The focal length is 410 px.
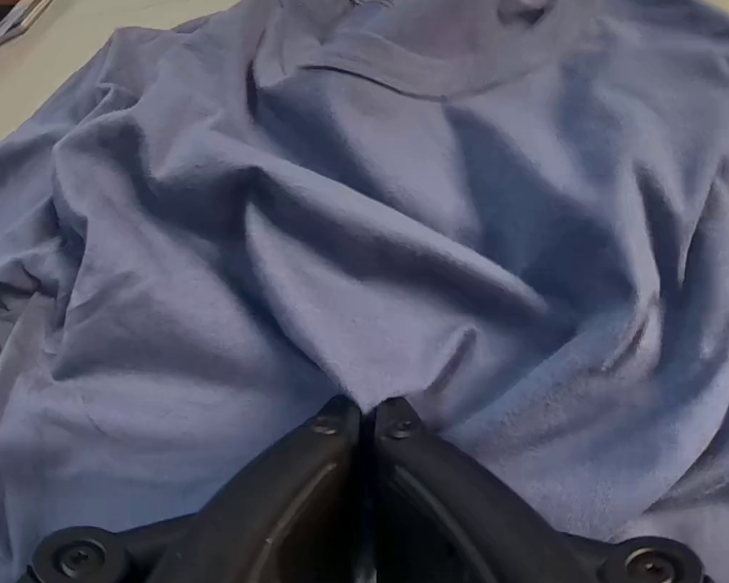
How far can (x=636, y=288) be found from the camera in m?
0.097

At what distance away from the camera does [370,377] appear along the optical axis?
0.108 m

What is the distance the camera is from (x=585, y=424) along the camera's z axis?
101 millimetres

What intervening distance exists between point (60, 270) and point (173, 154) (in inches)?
2.70

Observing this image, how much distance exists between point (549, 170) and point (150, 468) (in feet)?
0.523

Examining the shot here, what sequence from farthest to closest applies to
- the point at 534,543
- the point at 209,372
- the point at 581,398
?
1. the point at 209,372
2. the point at 581,398
3. the point at 534,543

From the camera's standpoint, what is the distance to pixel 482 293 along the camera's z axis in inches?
4.39

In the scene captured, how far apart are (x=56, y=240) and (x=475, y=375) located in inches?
6.55

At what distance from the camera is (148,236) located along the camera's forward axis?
0.410 feet

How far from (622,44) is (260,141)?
0.161m

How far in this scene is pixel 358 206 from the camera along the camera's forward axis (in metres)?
0.110

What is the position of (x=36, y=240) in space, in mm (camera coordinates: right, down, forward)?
(-140, -15, 138)

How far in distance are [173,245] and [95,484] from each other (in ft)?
0.300

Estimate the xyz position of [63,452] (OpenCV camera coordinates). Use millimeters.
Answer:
(-109, 63, 118)

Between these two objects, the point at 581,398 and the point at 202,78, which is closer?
the point at 581,398

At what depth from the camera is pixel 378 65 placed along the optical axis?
0.136 m

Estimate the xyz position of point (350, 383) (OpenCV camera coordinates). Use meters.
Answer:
(-0.004, 0.024, 0.106)

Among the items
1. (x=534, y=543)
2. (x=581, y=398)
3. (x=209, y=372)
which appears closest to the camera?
(x=534, y=543)

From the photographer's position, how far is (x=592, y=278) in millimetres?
105

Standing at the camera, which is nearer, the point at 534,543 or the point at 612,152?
the point at 534,543

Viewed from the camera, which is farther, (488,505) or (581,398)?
(581,398)

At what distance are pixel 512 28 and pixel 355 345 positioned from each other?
0.486 feet

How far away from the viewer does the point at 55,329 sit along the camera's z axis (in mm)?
133
